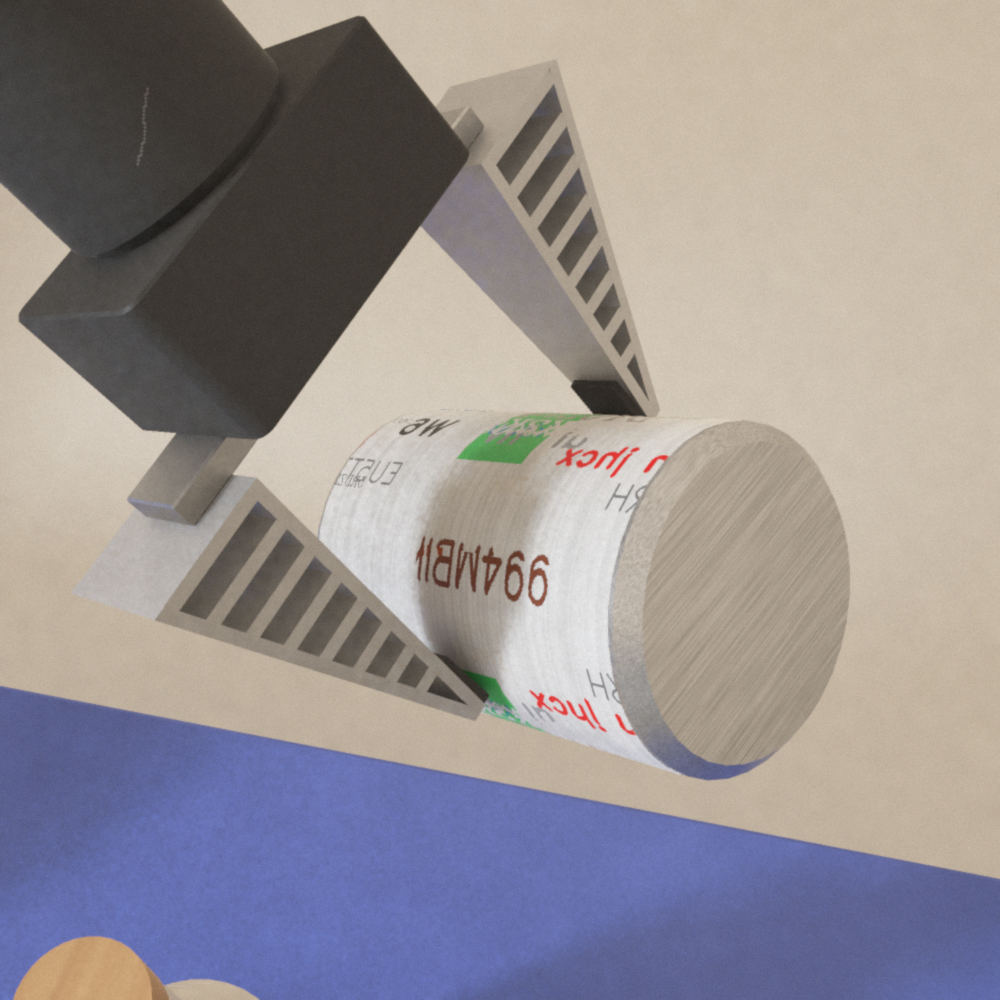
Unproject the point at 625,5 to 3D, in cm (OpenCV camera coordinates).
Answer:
(21.9, -86.1, 229.6)

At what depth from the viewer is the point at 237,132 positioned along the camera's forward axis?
218 mm

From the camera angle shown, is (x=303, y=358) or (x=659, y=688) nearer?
(x=303, y=358)

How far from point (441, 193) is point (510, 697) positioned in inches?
4.21

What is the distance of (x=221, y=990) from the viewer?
358 millimetres

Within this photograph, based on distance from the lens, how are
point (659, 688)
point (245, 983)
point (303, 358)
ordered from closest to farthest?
point (303, 358) → point (659, 688) → point (245, 983)

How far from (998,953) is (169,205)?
43.5 cm

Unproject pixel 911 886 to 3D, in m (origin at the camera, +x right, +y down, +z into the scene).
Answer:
(0.161, 0.151, 0.517)

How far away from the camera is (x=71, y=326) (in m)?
0.229

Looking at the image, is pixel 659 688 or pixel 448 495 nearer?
pixel 659 688

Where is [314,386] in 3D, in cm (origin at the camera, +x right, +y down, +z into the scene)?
(-25.8, -15.8, 183.7)

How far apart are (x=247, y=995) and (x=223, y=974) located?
0.154m

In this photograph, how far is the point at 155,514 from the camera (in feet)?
0.799

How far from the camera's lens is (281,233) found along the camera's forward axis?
8.84 inches

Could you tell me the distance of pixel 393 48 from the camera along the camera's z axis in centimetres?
225.4

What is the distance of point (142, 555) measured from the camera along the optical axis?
0.241 metres

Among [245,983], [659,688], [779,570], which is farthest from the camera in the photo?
[245,983]

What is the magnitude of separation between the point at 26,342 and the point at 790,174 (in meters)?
1.174

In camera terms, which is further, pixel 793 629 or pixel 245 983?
pixel 245 983

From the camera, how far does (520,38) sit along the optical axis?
225.6 centimetres

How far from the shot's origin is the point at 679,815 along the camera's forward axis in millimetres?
1466

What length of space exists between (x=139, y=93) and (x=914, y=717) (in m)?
1.453

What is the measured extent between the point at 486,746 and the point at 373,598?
4.236ft
